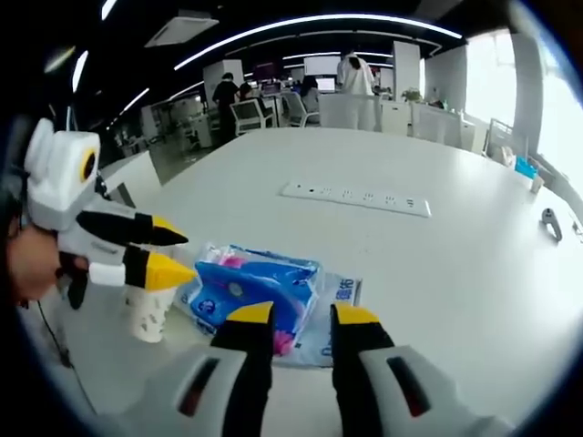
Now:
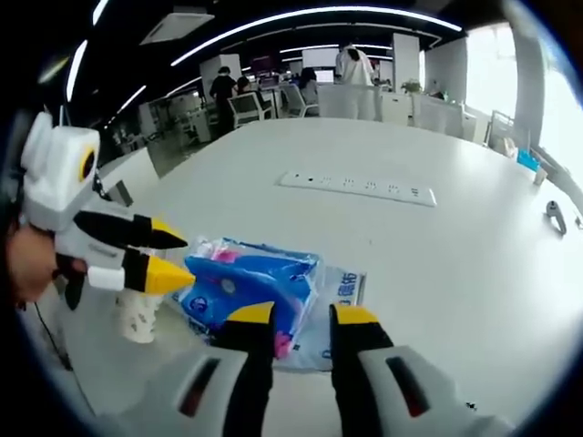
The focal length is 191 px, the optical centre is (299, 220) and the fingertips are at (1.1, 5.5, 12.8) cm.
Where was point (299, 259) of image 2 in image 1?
[301, 265]
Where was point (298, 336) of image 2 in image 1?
[300, 335]
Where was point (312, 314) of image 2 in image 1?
[313, 315]
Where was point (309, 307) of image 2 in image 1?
[310, 309]
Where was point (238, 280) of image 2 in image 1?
[245, 285]
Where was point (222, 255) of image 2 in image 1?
[229, 260]
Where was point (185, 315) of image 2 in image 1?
[193, 316]
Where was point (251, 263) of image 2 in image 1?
[257, 269]
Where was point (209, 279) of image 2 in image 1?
[218, 283]
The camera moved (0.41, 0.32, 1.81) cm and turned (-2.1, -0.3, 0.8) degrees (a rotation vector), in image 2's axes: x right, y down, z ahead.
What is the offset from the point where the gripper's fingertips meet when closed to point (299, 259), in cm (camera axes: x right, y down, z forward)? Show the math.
In image 1: (301, 265)
Lens distortion: small
Corrected for the turn = (301, 265) rotated by (2.1, 0.3, -0.8) degrees = (303, 258)
Disparity in x = 303 − 299 = 4 px, too small to triangulate
Depth by eye ≈ 19.6 cm
Right of the camera = (x − centre x) × depth / focal length = (299 − 299) × 19.6 / 191 = 0.0 cm
Down from the camera = (y − centre y) × depth / focal length = (259 − 220) × 19.6 / 191 = 4.0 cm
Offset = (right, down, depth) − fingertips = (0.0, 4.0, 19.6) − (1.1, 5.5, 12.8) = (-1.1, -1.5, 6.8) cm
If I closed now, would that point be between the fingertips? no
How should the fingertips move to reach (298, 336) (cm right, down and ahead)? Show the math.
In image 1: (300, 335)
Lens distortion: too large to triangulate
Depth by eye ≈ 14.7 cm
Right of the camera ≈ -0.1 cm
Down from the camera ≈ 10.2 cm
Offset = (right, down, depth) − fingertips = (-0.1, 10.2, 14.7) − (1.1, 5.5, 12.8) = (-1.2, 4.7, 1.9) cm
If I closed now, would that point be between the fingertips? no
